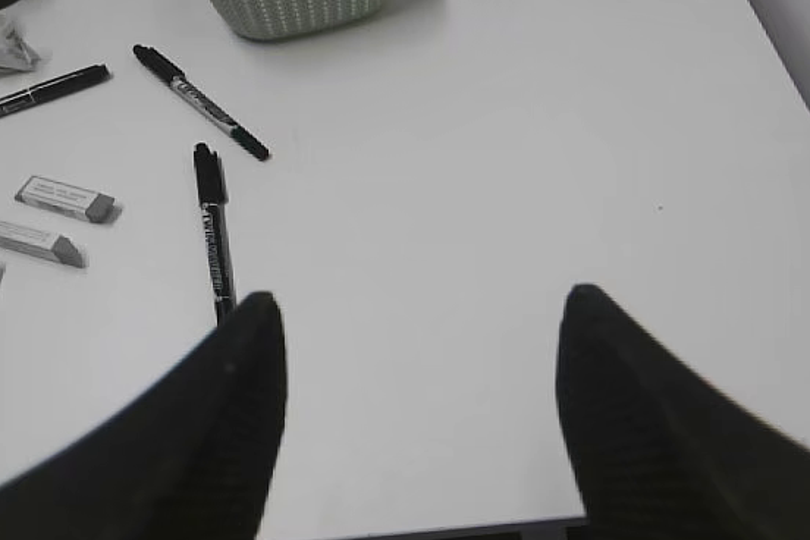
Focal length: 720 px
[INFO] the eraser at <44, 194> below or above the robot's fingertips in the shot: Above.
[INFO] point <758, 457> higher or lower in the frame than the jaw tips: Lower.
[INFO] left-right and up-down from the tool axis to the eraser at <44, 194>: 21.6 centimetres to the left and 10.3 centimetres down.
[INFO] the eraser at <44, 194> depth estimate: 42.3 centimetres.
